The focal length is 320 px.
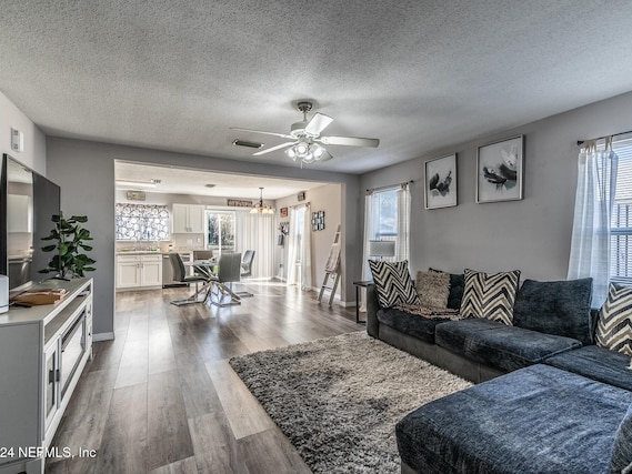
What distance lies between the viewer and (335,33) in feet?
5.90

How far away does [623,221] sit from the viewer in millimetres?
2520

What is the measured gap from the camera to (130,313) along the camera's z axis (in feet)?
16.9

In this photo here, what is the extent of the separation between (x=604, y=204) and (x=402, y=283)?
2044 millimetres

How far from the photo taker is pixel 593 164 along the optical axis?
8.60ft

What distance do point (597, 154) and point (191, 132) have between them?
3.87 m

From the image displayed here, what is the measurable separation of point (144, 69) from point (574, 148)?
11.7ft

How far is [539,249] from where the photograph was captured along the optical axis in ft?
10.1

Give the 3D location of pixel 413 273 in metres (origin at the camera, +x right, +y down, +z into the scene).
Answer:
(1.45, 0.54, 4.65)

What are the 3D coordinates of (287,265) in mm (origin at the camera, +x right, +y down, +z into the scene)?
(-780, 792, 8798)

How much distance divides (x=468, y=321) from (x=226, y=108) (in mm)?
2947

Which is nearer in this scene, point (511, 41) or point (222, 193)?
point (511, 41)

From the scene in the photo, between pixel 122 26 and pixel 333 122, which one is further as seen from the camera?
pixel 333 122

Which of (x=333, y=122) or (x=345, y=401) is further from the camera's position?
(x=333, y=122)

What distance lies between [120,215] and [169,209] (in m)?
1.07

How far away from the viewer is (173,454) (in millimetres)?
1837

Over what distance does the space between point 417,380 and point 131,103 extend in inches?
133

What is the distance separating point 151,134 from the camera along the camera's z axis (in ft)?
11.8

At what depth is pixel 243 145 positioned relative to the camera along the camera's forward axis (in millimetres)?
3727

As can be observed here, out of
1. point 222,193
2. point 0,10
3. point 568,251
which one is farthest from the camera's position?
point 222,193

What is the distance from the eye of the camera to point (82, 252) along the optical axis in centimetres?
394

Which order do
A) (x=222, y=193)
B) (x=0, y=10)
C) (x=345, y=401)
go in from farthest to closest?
1. (x=222, y=193)
2. (x=345, y=401)
3. (x=0, y=10)

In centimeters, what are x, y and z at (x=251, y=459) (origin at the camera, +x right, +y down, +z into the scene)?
(-36, 123, 179)
